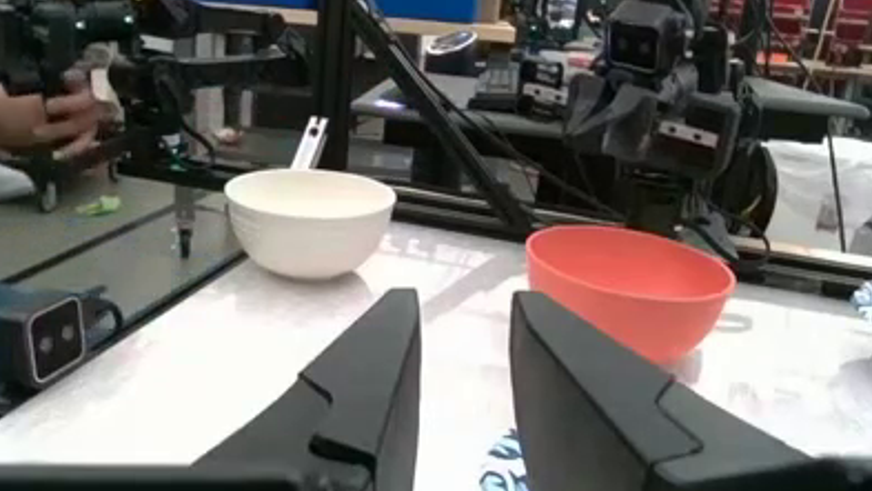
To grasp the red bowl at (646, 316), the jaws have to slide right.
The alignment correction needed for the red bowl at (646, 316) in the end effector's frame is 0.156 metres to the right and 0.181 metres down.
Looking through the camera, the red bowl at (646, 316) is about 0.469 metres away.
